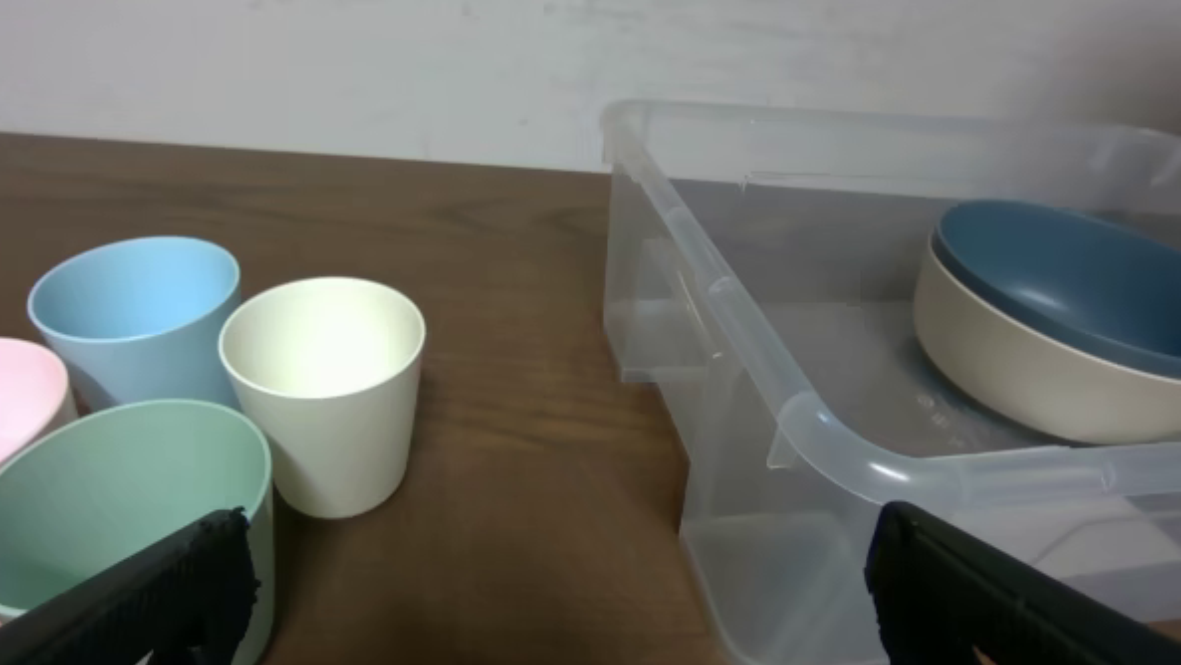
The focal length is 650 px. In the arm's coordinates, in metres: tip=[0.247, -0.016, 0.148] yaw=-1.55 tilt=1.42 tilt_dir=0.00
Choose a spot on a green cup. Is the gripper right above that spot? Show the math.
Green cup: at (160, 460)
Where the gripper would land: below the picture
Gap right in the picture ~ -0.121 m
Gap up in the picture ~ 0.094 m
Picture right, in the arm's axes = (cos(yaw), sin(yaw)) = (cos(-1.55), sin(-1.55)) = (0.021, -1.000)
Picture up, in the arm's axes = (-sin(yaw), cos(yaw)) = (1.000, 0.021)
Move = gap right * picture right + gap up * picture up = -0.121 * (0.021, -1.000) + 0.094 * (1.000, 0.021) = (0.091, 0.123) m
New position = tip + move = (0.247, -0.016) + (0.091, 0.123) = (0.338, 0.107) m
Distance to move = sqrt(0.091**2 + 0.123**2) = 0.153 m
Lined up (within 0.02 m)? 0.153 >= 0.02, so no
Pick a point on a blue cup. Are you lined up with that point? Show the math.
Blue cup: at (130, 307)
Where the gripper would land: below the picture
Gap right in the picture ~ -0.179 m
Gap up in the picture ~ 0.185 m
Picture right, in the arm's axes = (cos(yaw), sin(yaw)) = (cos(-1.55), sin(-1.55)) = (0.021, -1.000)
Picture up, in the arm's axes = (-sin(yaw), cos(yaw)) = (1.000, 0.021)
Move = gap right * picture right + gap up * picture up = -0.179 * (0.021, -1.000) + 0.185 * (1.000, 0.021) = (0.181, 0.183) m
New position = tip + move = (0.247, -0.016) + (0.181, 0.183) = (0.428, 0.167) m
Distance to move = sqrt(0.181**2 + 0.183**2) = 0.257 m
Lined up (within 0.02 m)? 0.257 >= 0.02, so no
